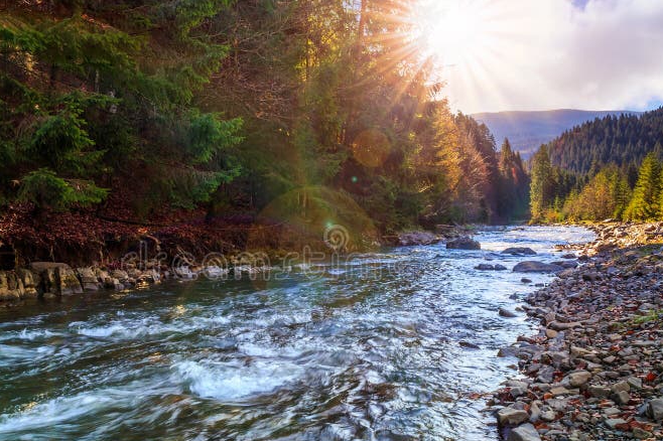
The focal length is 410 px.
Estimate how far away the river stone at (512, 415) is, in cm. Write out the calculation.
Opposite edges: (496, 417), (529, 416)
Physical size ≈ 28.4 cm
Apparent size = √((529 - 496)² + (417 - 416)²) = 33 px
Distance from the camera = focal length × physical size / apparent size = 410 × 28.4 / 33 = 352.8 cm
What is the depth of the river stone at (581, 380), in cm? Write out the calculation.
Opposite edges: (568, 378), (591, 378)
Physical size ≈ 22.6 cm
Apparent size = 591 - 568 = 23 px
Distance from the camera = focal length × physical size / apparent size = 410 × 22.6 / 23 = 402.9 cm
